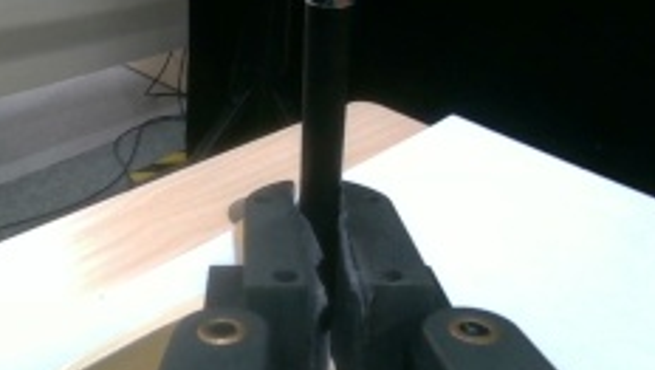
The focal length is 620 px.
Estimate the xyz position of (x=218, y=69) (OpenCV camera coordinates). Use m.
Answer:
(-0.259, -0.272, 1.425)

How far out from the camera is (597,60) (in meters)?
0.975

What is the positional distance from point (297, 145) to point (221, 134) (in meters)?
0.989

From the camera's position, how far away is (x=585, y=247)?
17.64 inches

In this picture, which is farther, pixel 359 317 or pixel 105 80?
pixel 105 80

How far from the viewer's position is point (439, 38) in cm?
115.3

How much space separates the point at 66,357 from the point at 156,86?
188.6 centimetres

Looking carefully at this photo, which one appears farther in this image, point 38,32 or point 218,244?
point 38,32

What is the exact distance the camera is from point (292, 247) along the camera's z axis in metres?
0.085

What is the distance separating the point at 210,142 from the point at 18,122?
1.952ft

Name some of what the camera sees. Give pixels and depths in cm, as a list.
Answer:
- black pen (326,111): 8.9 cm

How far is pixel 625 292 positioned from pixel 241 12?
44.47 inches

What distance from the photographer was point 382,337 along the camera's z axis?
78mm

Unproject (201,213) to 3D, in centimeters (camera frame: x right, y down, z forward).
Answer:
(-9.2, 2.0, 43.7)

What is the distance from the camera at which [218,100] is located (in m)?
1.475

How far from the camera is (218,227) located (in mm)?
425

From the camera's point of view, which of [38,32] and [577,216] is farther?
[38,32]

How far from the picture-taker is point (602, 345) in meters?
0.363
